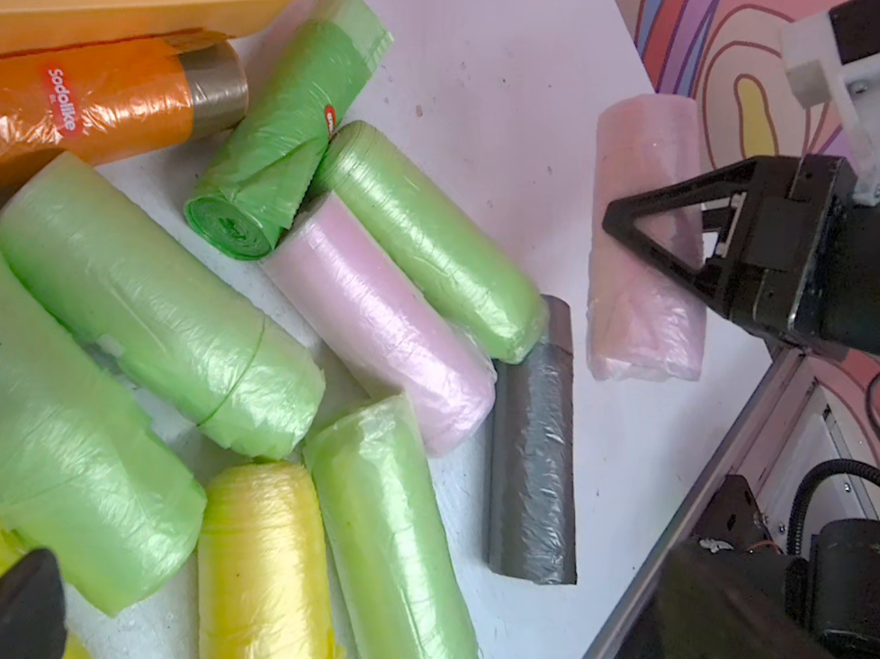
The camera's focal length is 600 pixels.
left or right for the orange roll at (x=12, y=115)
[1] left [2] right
[1] left
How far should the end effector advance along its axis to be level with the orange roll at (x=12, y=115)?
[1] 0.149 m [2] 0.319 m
[1] 0.149 m
